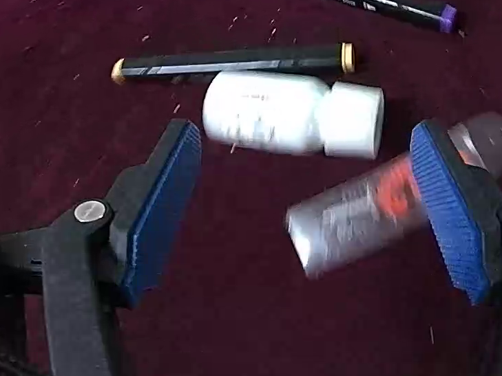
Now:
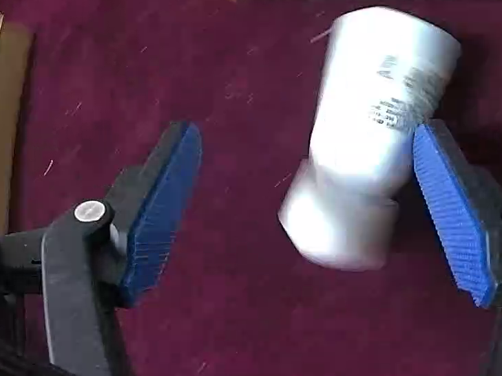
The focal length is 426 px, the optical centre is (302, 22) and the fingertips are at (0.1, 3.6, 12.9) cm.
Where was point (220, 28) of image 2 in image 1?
[100, 107]
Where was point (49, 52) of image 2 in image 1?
out of view
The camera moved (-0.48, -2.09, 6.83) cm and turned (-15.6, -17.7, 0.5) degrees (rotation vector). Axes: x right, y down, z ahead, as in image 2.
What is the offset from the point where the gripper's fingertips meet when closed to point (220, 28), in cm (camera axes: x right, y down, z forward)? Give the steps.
In image 1: (100, 107)
Lens distortion: too large to triangulate
Estimated depth ≈ 20.6 cm
Right of the camera = (x − centre x) × depth ÷ focal length = (220 − 302) × 20.6 ÷ 426 = -4.0 cm
Down from the camera = (y − centre y) × depth ÷ focal length = (28 − 22) × 20.6 ÷ 426 = 0.3 cm
Offset = (right, down, depth) − fingertips = (-4.0, 0.3, 20.6) − (0.1, 3.6, 12.9) = (-4.1, -3.3, 7.7) cm
Between the fingers? no
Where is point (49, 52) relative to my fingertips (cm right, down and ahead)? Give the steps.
In image 1: out of view, so can't triangulate
Estimated depth ≈ 30.1 cm
Right of the camera ≈ -20.6 cm
Down from the camera ≈ 2.4 cm
Offset = (right, down, depth) − fingertips = (-20.6, 2.4, 30.1) − (0.1, 3.6, 12.9) = (-20.7, -1.2, 17.2) cm
Between the fingers? no
